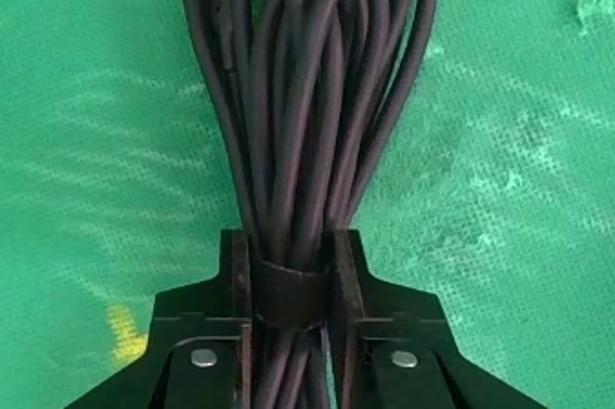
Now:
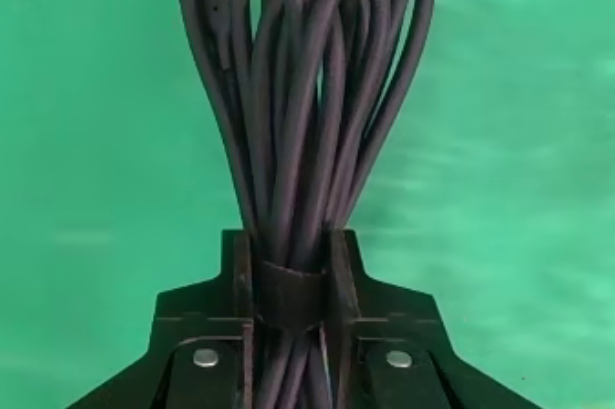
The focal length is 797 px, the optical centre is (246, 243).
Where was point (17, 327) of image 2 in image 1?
out of view
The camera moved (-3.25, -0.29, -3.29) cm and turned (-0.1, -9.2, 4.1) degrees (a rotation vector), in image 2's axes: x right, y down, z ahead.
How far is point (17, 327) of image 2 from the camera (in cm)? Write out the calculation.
Match in image 1: out of view, so can't triangulate
Estimated depth ≈ 23.5 cm
